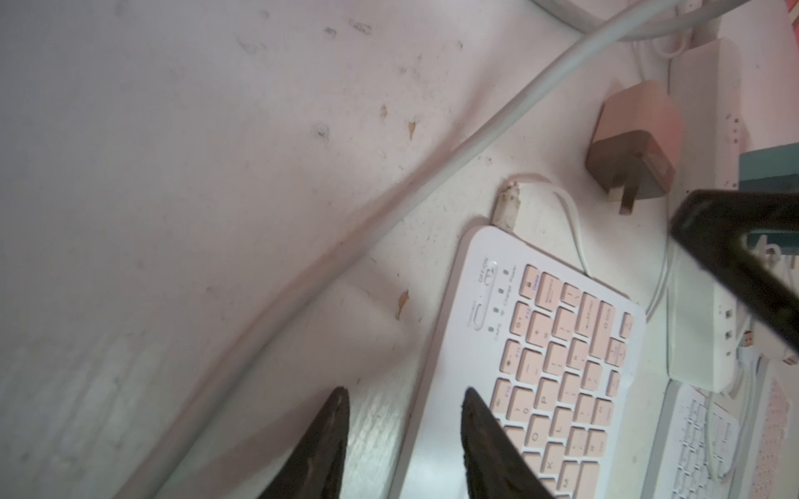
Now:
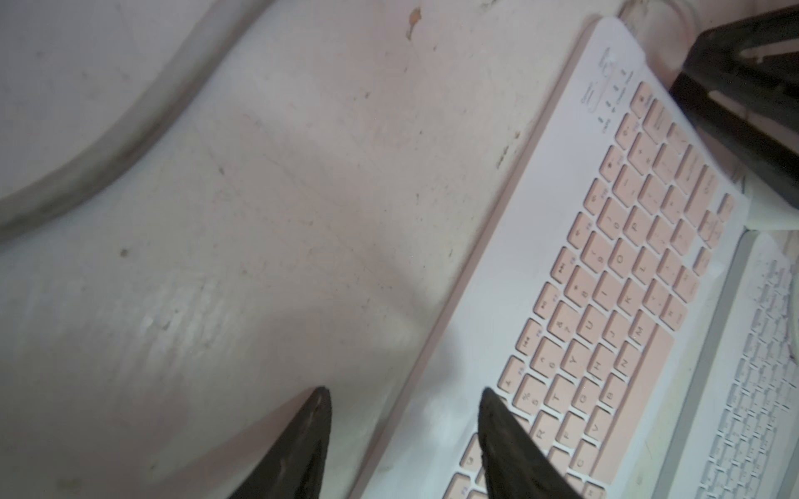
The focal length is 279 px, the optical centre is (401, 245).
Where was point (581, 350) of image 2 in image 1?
out of view
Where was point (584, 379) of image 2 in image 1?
out of view
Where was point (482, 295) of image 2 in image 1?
out of view
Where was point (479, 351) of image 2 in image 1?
out of view
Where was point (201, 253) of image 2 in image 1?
out of view
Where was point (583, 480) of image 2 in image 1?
out of view
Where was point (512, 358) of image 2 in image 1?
out of view
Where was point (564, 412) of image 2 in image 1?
out of view
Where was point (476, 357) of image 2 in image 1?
out of view
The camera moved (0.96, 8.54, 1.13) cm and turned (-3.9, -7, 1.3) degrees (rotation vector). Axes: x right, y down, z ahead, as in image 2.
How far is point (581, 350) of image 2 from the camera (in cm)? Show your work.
Same point in image 1: out of view, so can't triangulate
Depth by eye ≈ 13.2 cm
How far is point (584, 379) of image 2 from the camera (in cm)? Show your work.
Same point in image 1: out of view, so can't triangulate
Depth by eye ≈ 13.5 cm
